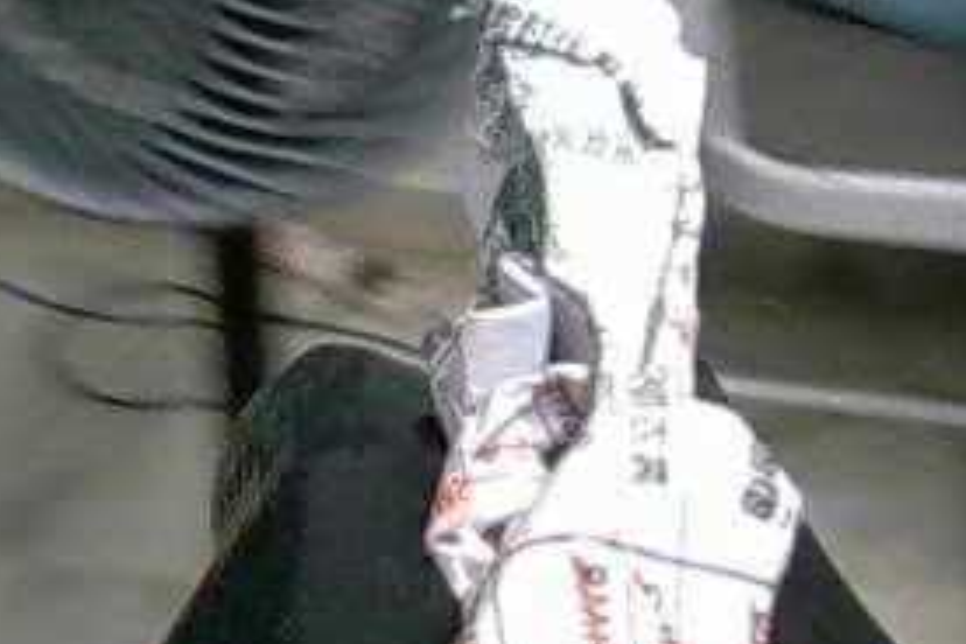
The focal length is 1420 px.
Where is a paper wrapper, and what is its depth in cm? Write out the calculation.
Location: (610, 530)
Opposite edges: (433, 514), (788, 553)
Size in pixels = √((788 - 433)² + (553 - 514)²) = 357 px
Real size ≈ 1.6 cm
Depth = focal length × real size / size in pixels = 1420 × 1.6 / 357 = 6.4 cm
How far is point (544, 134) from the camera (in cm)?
7.6
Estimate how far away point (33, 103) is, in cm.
49.9
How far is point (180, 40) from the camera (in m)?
0.486
